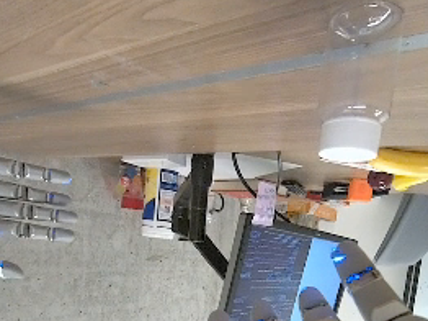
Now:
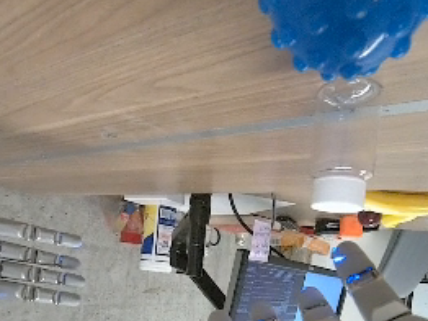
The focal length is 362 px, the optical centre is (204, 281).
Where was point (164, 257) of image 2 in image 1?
[165, 223]
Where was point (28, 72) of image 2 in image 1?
[3, 4]
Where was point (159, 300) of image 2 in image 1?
[162, 268]
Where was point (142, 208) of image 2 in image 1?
[143, 172]
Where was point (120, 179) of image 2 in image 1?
[116, 137]
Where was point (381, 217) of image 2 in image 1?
[392, 178]
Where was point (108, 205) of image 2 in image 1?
[108, 169]
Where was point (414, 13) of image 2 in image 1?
out of view
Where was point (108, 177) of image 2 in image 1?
[104, 135]
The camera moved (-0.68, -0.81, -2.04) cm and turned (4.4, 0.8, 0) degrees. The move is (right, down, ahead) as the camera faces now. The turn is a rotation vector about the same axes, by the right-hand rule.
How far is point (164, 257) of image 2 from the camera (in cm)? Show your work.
Match in image 1: (165, 223)
Lens distortion: small, but non-square pixels can throw off triangulation
Depth ≈ 114.1 cm
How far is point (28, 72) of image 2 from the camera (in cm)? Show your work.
Match in image 1: (3, 4)
Lens distortion: small, but non-square pixels can throw off triangulation
Depth ≈ 29.4 cm
